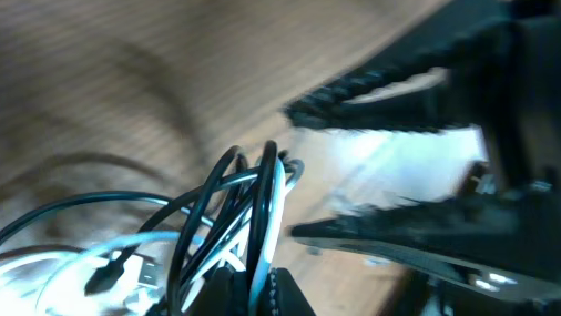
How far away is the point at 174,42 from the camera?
0.633 ft

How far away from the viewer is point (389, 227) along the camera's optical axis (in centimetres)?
10.5

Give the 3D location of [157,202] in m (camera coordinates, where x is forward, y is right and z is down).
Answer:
(0.180, -0.063, 0.023)

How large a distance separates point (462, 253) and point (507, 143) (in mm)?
51

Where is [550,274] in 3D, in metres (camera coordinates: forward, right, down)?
(0.078, 0.056, 0.024)

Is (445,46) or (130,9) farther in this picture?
(130,9)

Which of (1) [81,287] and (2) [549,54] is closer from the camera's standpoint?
(2) [549,54]

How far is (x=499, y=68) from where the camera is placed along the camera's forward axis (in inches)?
4.59

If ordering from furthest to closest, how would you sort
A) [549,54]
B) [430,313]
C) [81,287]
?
1. [430,313]
2. [81,287]
3. [549,54]

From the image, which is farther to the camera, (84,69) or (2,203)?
(84,69)

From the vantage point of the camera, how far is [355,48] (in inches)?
12.30

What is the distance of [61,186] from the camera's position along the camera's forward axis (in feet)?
0.501

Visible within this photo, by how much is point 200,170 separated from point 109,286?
76mm

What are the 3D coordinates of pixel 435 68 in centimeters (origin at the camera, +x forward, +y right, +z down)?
(12.3, 5.1, -3.0)

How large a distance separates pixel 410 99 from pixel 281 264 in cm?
14.5

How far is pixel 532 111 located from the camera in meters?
0.097

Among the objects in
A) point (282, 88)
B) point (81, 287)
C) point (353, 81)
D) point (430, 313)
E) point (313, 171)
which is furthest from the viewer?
point (430, 313)

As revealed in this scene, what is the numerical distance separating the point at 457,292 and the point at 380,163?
0.139 m

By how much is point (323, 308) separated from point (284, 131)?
141 mm

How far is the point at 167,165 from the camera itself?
189 millimetres

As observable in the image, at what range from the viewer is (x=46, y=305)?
14.7cm

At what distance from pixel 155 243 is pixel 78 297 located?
0.138 feet

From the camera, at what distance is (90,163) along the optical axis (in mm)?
162
